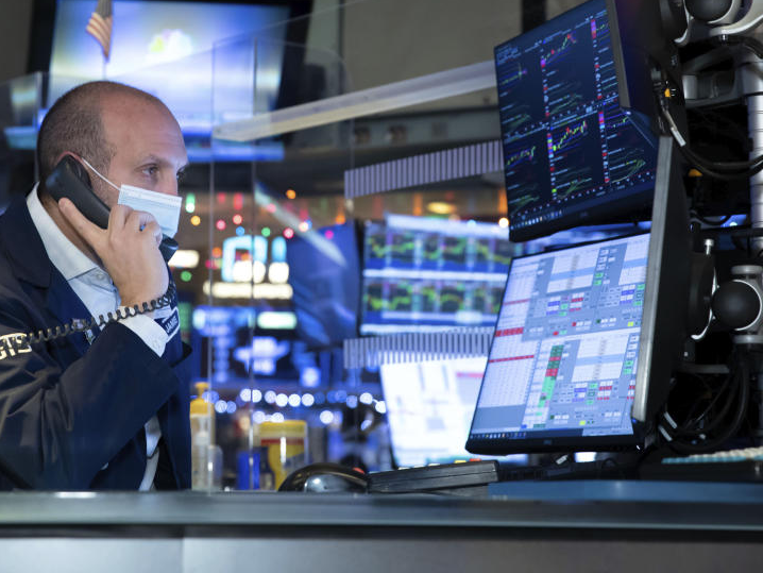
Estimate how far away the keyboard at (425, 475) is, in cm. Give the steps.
Opposite edges: (368, 485), (498, 471)
Real span ≈ 17.7 cm
Span in the image = √((498 - 368)² + (485 - 471)²) = 131 px
Focal length ≈ 1140 px
Distance from the camera = focal length · real span / span in the image = 1140 · 17.7 / 131 = 154.0 cm
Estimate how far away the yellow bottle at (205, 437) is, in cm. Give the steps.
Opposite edges: (204, 382), (208, 491)
Real span ≈ 31.0 cm
Span in the image = √((208 - 204)² + (491 - 382)²) = 109 px
Distance from the camera = focal length · real span / span in the image = 1140 · 31.0 / 109 = 324.2 cm
